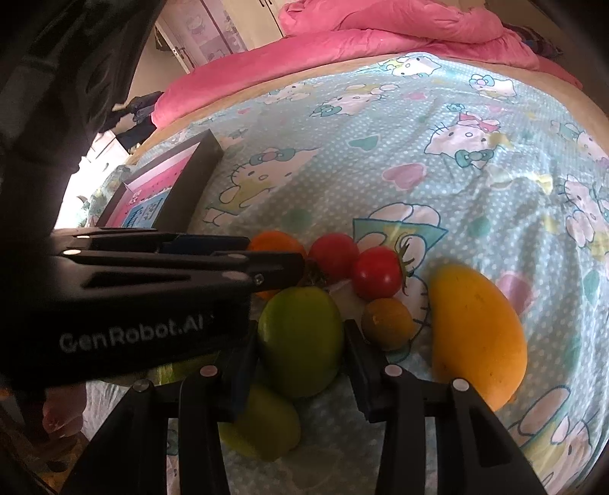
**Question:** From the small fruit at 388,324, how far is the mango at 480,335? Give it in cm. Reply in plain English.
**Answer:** It comes to 4.4 centimetres.

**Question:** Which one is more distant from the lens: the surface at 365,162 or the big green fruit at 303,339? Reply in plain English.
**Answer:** The more distant is the surface at 365,162.

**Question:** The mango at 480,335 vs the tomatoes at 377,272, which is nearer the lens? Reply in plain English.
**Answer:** The mango is closest.

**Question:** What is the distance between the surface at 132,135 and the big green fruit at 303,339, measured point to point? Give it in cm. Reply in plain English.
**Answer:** I get 196.2 centimetres.

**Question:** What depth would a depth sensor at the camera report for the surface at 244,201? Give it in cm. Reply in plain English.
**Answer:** I'd say 20.1 centimetres.

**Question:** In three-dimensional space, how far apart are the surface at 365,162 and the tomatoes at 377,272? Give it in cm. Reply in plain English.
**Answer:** Approximately 11.3 centimetres.

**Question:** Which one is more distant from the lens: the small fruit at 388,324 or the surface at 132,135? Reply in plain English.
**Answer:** I think the surface at 132,135.

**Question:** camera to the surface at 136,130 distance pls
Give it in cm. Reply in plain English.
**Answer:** It's about 121.6 centimetres away.

